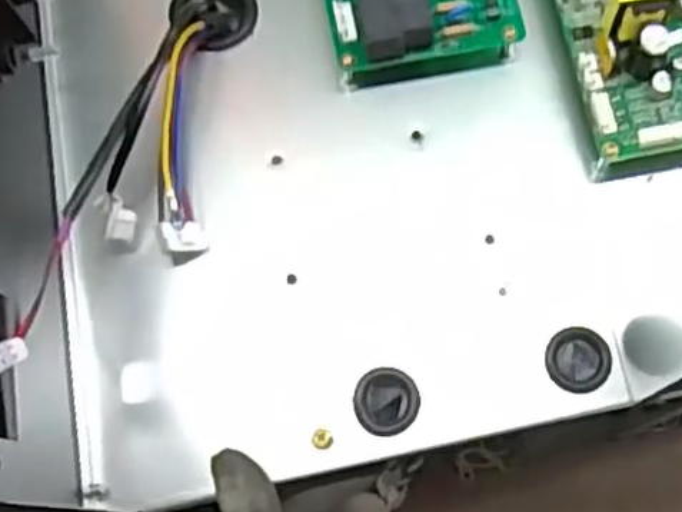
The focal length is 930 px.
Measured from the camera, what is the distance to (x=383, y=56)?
1.418 feet

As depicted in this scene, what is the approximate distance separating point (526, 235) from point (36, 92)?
9.17 inches

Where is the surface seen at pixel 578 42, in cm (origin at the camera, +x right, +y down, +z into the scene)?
(11.5, -10.3, 43.4)

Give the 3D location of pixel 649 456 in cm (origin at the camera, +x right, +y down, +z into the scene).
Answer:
(23.7, 15.3, 69.5)

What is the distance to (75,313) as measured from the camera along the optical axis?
17.05 inches

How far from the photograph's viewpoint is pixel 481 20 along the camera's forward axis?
44.1 cm

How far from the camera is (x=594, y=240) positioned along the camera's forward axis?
422mm

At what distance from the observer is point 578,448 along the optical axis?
2.279 ft

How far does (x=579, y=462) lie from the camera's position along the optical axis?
0.694 meters

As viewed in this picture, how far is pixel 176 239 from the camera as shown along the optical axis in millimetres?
425

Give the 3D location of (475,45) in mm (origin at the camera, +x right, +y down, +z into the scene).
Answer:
(66, -102, 442)

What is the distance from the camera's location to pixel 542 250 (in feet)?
1.402

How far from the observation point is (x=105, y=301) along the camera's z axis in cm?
45.4
